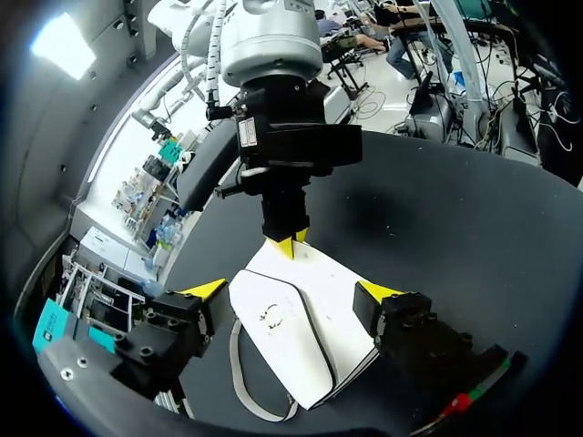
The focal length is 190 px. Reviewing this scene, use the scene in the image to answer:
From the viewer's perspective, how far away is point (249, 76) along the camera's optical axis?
12.6 cm

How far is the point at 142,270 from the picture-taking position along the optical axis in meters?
3.02

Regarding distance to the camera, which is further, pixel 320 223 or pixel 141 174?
pixel 141 174

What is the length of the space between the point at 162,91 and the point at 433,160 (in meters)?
1.23

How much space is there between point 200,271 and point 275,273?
296 millimetres

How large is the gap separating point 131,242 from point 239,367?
4.81 meters

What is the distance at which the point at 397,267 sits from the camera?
0.566ft

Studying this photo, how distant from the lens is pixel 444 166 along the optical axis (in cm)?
18.1

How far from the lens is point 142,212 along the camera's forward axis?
3.61 metres

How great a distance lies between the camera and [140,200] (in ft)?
12.25

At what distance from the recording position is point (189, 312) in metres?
0.06

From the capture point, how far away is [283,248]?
213mm

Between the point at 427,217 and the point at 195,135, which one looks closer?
the point at 427,217

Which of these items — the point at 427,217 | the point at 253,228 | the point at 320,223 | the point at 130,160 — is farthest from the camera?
the point at 130,160

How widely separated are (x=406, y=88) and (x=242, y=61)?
221.6 centimetres

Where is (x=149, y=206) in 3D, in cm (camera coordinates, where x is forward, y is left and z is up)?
(360.4, 328.5, 24.3)

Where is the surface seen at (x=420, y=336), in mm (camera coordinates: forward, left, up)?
(48, -47, -44)

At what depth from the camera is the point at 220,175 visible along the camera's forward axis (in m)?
0.96

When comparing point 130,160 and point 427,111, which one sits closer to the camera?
point 427,111

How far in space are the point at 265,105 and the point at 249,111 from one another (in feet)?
0.07

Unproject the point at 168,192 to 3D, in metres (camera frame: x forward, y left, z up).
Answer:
(3.776, 2.839, 0.556)

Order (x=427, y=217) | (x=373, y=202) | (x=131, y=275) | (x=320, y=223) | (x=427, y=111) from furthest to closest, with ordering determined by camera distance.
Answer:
1. (x=131, y=275)
2. (x=427, y=111)
3. (x=320, y=223)
4. (x=373, y=202)
5. (x=427, y=217)

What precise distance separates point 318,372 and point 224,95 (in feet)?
16.34
